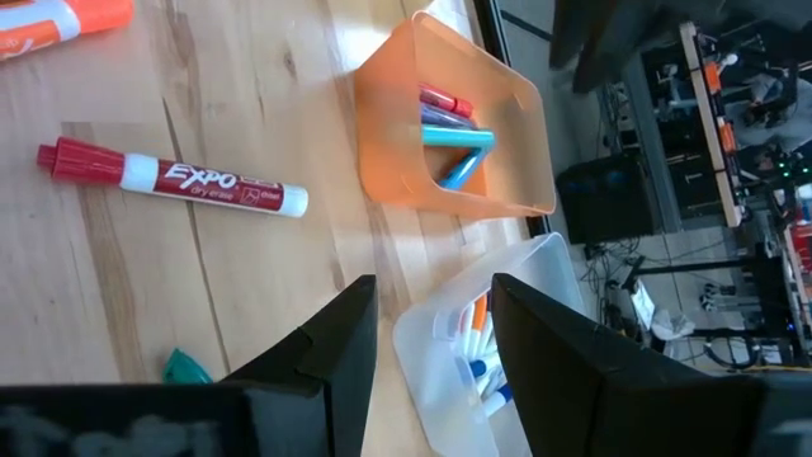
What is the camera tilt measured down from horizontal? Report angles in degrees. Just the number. 43
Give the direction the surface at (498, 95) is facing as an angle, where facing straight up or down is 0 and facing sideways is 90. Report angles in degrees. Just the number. 88
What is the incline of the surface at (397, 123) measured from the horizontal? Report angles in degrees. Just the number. 83
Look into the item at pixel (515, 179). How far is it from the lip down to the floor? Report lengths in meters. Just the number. 0.064
